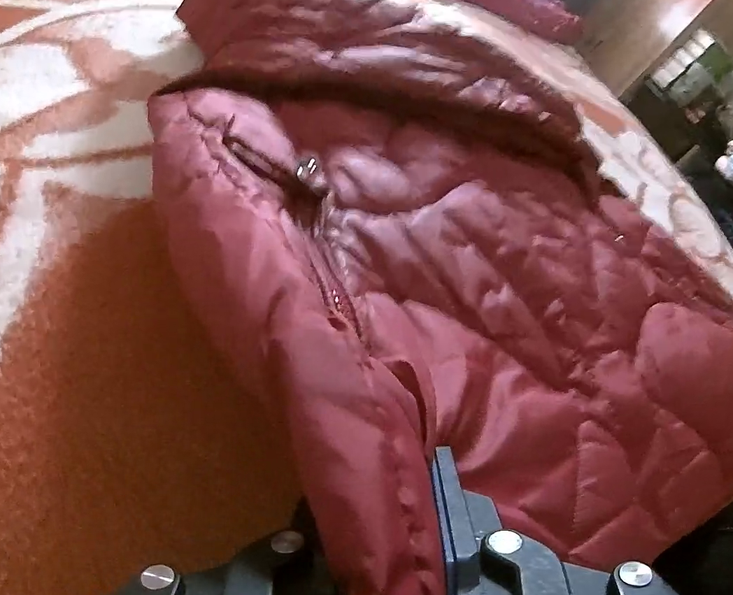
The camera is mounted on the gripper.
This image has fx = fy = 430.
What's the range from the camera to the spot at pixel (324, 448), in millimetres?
Estimated at 89 mm.
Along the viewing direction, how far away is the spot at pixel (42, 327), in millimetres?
The camera is 154 mm from the spot at pixel (42, 327).
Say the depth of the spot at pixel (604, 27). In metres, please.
Close to 1.821 m.
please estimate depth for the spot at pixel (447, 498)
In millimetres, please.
The spot at pixel (447, 498) sits about 92 mm away.
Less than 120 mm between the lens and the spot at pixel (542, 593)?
Yes
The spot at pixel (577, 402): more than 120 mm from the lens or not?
Yes
